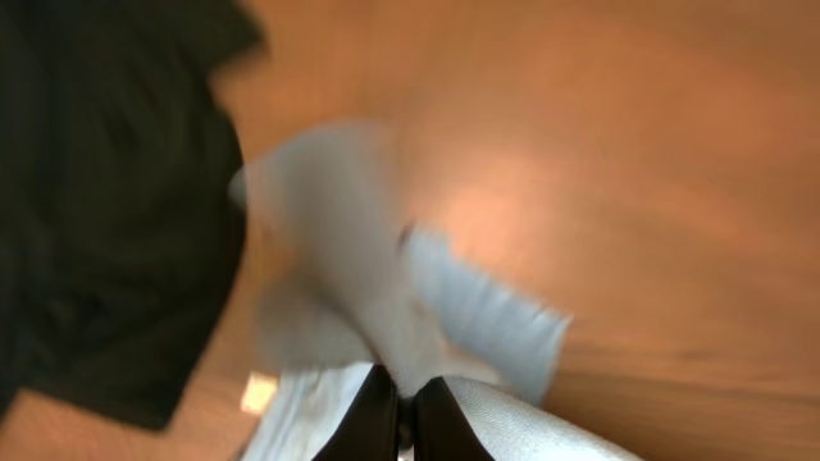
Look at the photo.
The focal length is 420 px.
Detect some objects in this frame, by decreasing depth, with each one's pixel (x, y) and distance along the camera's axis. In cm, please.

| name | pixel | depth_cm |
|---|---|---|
| light blue cloth | [519, 336] | 32.9 |
| black cloth | [122, 237] | 29.6 |

